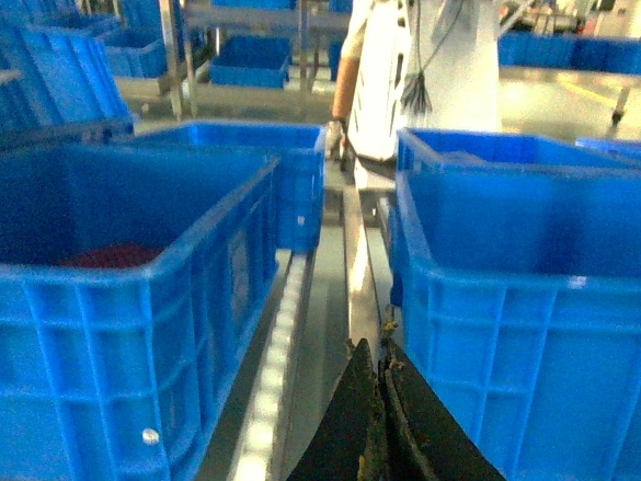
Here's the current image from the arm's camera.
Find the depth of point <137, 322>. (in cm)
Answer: 24.6 cm
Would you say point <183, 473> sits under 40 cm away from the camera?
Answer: yes
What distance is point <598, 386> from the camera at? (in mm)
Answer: 262 mm
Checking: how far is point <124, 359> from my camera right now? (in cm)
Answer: 25.7 cm
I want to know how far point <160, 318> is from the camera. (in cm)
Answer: 25.5 cm
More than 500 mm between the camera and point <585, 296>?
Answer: no
